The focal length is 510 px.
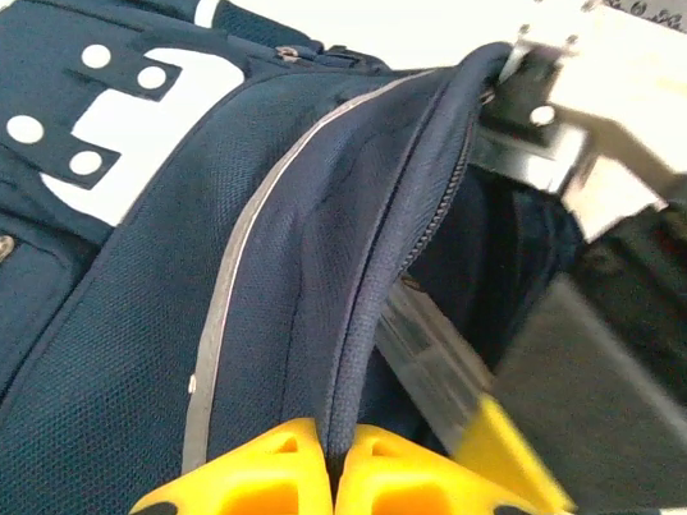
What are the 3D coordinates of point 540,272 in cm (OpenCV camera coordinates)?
(8.5, 0.7, 21.9)

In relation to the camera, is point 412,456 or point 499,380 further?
point 499,380

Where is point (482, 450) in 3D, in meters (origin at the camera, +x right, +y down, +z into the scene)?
(0.039, 0.054, 0.140)

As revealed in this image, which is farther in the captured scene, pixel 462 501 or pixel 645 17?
pixel 645 17

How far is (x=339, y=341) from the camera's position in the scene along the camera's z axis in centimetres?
8.4

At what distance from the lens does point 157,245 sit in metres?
0.20

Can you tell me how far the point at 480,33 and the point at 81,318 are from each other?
0.39 meters

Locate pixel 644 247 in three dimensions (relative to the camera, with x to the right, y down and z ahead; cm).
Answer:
(7.0, -0.2, 11.8)

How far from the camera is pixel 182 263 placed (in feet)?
0.63

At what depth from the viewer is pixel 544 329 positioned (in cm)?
12.6

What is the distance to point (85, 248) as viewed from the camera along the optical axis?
0.760 ft

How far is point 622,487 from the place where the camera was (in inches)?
4.62

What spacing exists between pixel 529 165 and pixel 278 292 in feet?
0.28

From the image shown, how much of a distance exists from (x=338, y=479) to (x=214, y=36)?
0.907 ft

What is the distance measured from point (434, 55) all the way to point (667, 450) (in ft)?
1.21

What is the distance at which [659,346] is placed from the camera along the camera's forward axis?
0.380 feet

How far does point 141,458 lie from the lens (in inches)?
6.65

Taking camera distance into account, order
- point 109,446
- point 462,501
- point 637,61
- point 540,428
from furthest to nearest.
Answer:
1. point 637,61
2. point 109,446
3. point 540,428
4. point 462,501

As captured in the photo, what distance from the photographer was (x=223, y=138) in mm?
205

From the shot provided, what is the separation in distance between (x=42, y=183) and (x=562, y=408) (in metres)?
0.24

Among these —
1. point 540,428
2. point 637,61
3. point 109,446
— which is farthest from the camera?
point 637,61

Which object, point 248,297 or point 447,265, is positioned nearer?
point 248,297

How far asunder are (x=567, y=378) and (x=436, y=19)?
0.39m
